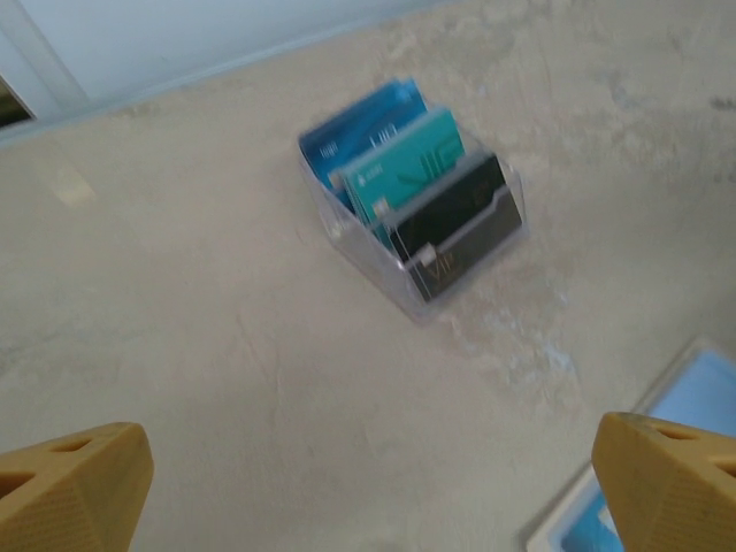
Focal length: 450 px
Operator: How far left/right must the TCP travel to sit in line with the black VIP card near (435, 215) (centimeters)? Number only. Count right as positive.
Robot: 4.0
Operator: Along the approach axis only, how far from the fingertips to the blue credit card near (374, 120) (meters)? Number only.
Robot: 0.237
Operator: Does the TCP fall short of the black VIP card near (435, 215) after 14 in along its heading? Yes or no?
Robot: no
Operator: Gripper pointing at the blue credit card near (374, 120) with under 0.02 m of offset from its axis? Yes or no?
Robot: no
